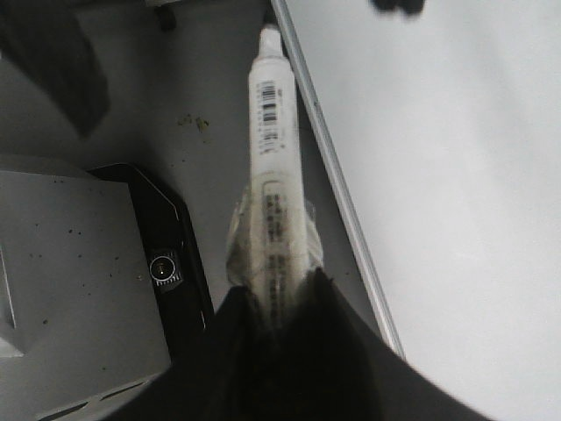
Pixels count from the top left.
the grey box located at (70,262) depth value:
58.1cm
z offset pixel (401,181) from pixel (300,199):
23.3cm
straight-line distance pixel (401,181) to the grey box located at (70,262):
45.4cm
